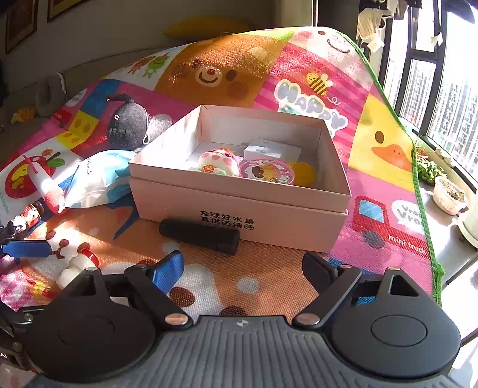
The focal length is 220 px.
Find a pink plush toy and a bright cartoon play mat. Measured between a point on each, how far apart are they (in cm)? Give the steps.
Pink plush toy: at (220, 161), depth ~ 25.6 cm
Bright cartoon play mat: at (227, 72), depth ~ 36.0 cm
Gap in the image plane ~ 19.1 cm
Depth gap = 36.0 - 25.6 = 10.4 cm
Total distance = sqrt(gap in the image plane**2 + depth gap**2) = sqrt(19.1**2 + 10.4**2) = 21.7 cm
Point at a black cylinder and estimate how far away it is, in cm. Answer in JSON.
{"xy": [199, 232], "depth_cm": 19.7}
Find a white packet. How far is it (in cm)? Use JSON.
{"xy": [272, 149], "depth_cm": 31.9}
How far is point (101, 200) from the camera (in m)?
0.227
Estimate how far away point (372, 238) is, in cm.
21.7
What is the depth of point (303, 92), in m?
0.364
